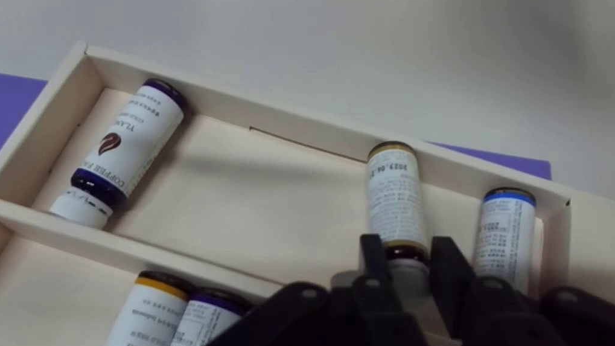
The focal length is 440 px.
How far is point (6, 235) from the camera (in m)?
0.194
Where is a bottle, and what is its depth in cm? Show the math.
Pixel: (113, 168)
Opposite edges: (74, 221), (172, 86)
Apparent size = √((172 - 74)² + (221 - 86)²) = 167 px
Actual size ≈ 7.7 cm
Distance = focal length × actual size / apparent size = 440 × 7.7 / 167 = 20.3 cm
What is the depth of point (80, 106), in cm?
22.0
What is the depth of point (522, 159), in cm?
25.1
